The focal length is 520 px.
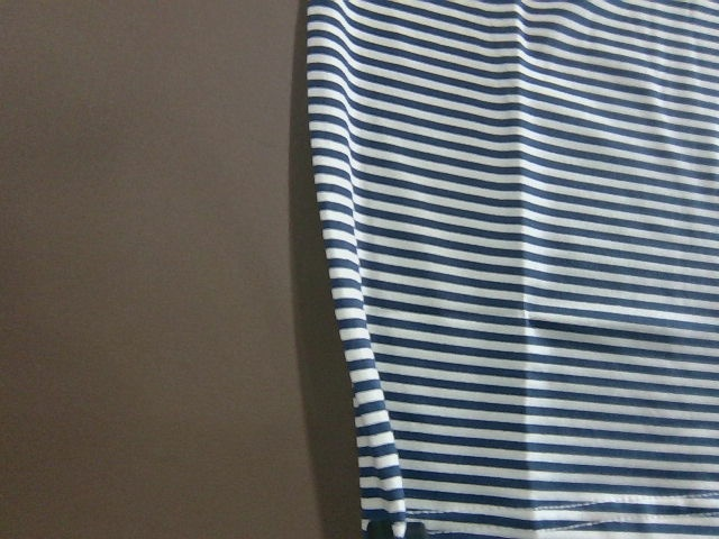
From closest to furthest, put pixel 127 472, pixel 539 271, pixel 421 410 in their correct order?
pixel 127 472, pixel 421 410, pixel 539 271

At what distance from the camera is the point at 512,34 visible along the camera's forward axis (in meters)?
0.220

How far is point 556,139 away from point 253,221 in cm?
12.9

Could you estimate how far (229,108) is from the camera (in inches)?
7.27

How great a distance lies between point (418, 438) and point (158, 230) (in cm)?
11.3

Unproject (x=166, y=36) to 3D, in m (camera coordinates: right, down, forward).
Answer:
(-0.068, -0.083, 0.184)

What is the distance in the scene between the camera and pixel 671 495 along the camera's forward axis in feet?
0.653

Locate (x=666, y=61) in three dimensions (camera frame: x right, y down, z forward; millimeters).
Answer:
(140, -96, 237)

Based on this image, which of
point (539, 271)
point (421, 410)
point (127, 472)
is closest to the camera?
point (127, 472)

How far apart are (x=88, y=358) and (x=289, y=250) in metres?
0.073

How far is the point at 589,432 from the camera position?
0.196m

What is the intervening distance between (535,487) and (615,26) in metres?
0.201

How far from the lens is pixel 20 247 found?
16.6cm

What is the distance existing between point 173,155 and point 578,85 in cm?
16.9

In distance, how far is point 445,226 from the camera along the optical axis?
198 mm

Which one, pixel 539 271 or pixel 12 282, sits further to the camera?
pixel 539 271

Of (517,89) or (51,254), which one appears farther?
(517,89)

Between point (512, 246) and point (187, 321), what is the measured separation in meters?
0.123

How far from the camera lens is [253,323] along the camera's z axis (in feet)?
0.577

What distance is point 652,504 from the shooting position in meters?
0.197

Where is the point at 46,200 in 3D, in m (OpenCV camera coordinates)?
(-0.102, -0.023, 0.170)

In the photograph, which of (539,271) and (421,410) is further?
(539,271)

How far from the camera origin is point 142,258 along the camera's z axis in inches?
6.79
